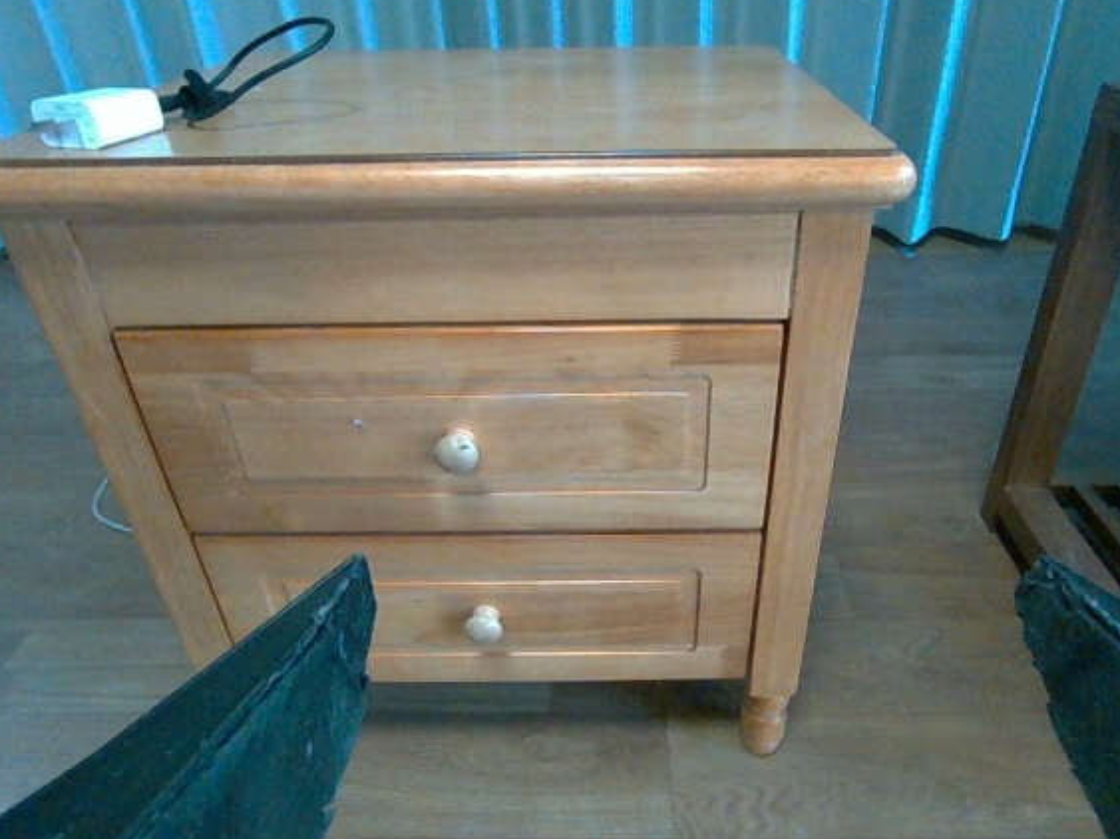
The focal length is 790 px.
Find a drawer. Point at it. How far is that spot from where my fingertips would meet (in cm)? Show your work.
Where the fingertips would meet: pixel (680, 575), depth ≈ 10.0 cm
Drawer: pixel (287, 428), depth ≈ 46.8 cm
Ahead = object depth − fingertip depth = 46.8 − 10.0 = 36.8 cm
Right of the fingertips ≈ -20.4 cm
Down from the fingertips ≈ -0.4 cm
Straight-line distance = √(ahead² + right² + down²) = √(36.8² + (-20.4)² + (-0.4)²) = 42.1 cm
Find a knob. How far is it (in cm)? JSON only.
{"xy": [482, 627], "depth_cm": 53.7}
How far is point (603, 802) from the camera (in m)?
0.621
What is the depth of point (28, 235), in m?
0.405
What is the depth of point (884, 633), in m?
0.762
